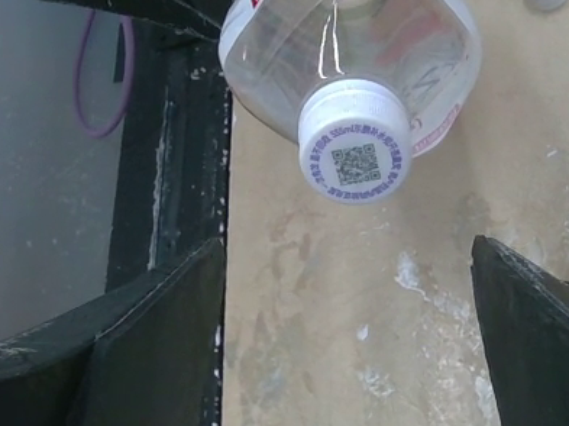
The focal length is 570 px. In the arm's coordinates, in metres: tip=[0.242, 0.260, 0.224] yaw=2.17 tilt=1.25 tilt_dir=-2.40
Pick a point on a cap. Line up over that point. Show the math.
Cap: pixel (355, 160)
Spot straight below the gripper: (494, 325)
Gap right in the image ≈ 0.008 m (as if seen from straight overhead; perspective puts the point's pixel left of the landing spot)
Gap up in the image ≈ 0.020 m
Image right, in the arm's axes = (cos(yaw), sin(yaw)) = (cos(2.17), sin(2.17)) = (-0.564, 0.826)
Image up, in the arm's axes = (-sin(yaw), cos(yaw)) = (-0.826, -0.564)
Move = gap right × image right + gap up × image up = 0.008 × (-0.564, 0.826) + 0.020 × (-0.826, -0.564) = (-0.021, -0.005) m
Goal = tip + move = (0.242, 0.260) + (-0.021, -0.005) = (0.221, 0.255) m
Distance to move = √((-0.021)² + (-0.005)²) = 0.022 m
Already lined up (within 0.02 m)? 0.022 ≥ 0.02, so no
